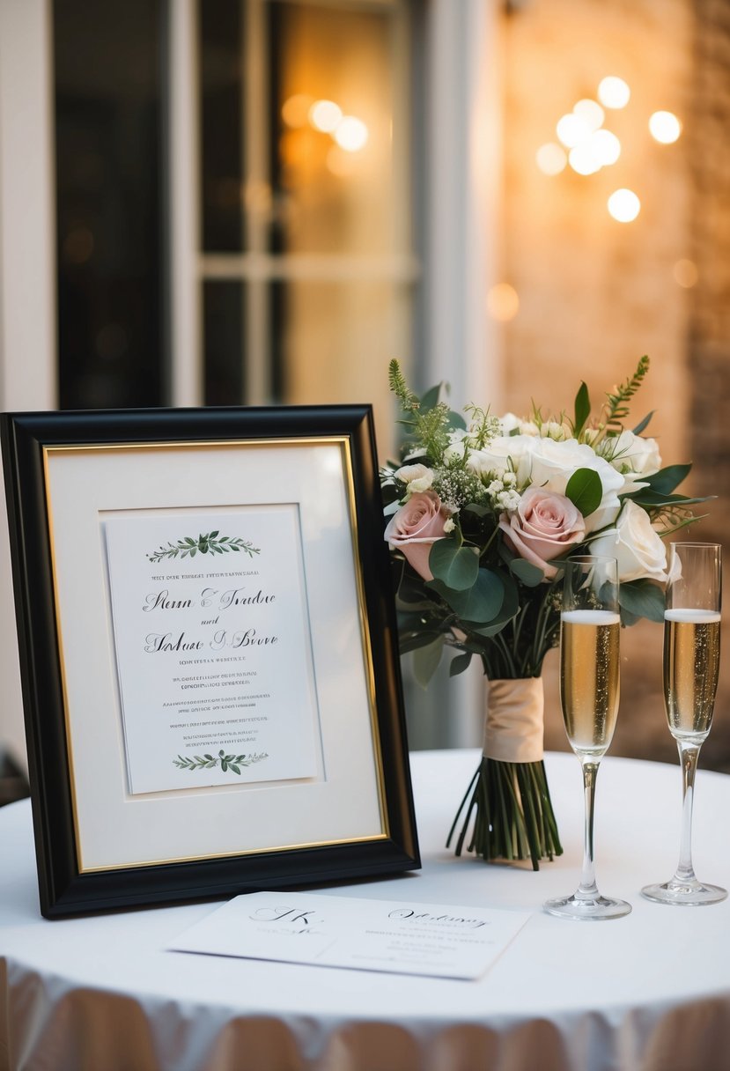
The real-world width of the fern sprig at (x=421, y=417) is close to 30 millimetres.
Relative to the camera, the stationery card on table at (x=357, y=934) sits at a depth of 1024 millimetres.
Edge to edge, the beige satin ribbon at (x=514, y=720) spans 37 millimetres.
The estimate for the length of the beige satin ribbon at (x=514, y=720) is 55 millimetres.
